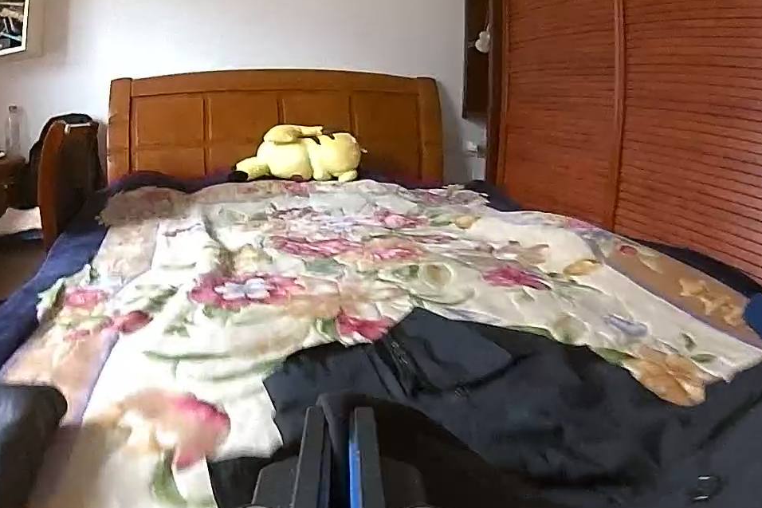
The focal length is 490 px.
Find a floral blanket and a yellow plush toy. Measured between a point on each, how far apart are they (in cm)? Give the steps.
Floral blanket: pixel (160, 344), depth ~ 63.6 cm
Yellow plush toy: pixel (311, 154), depth ~ 163.0 cm
Offset in the image plane ~ 58.2 cm
Depth offset = 163.0 - 63.6 = 99.4 cm
Total distance = sqrt(offset in the image plane**2 + depth offset**2) = sqrt(58.2**2 + 99.4**2) = 115.2 cm
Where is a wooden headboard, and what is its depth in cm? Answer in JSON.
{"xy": [186, 125], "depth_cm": 175.0}
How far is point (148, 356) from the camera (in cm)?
60.3
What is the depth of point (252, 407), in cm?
50.7
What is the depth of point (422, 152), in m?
2.020
